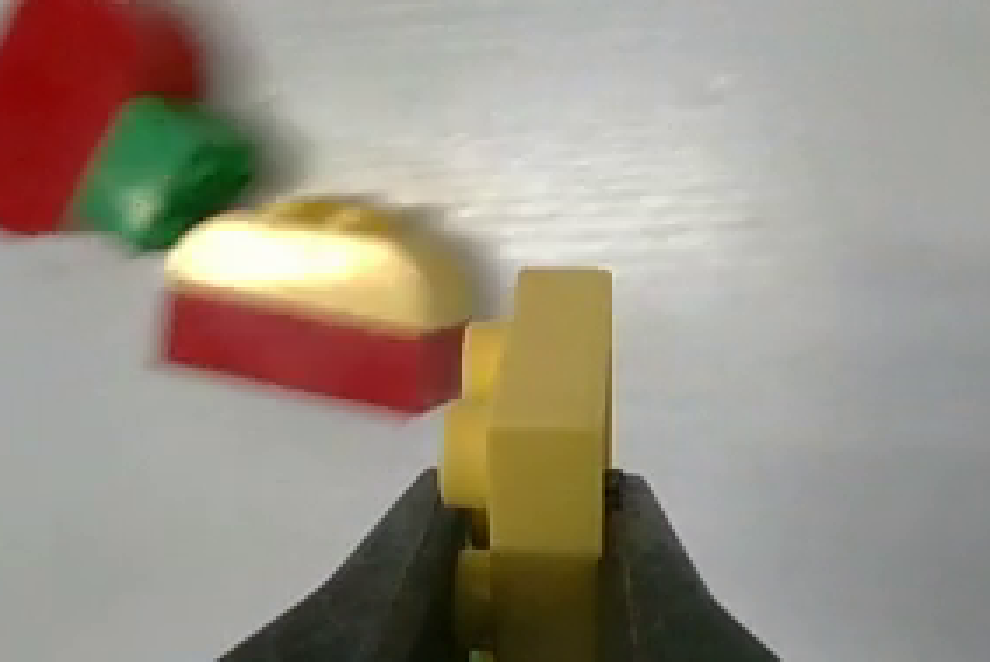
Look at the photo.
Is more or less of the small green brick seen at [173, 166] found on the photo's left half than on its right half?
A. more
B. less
A. more
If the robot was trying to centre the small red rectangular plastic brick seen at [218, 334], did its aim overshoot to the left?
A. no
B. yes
A. no
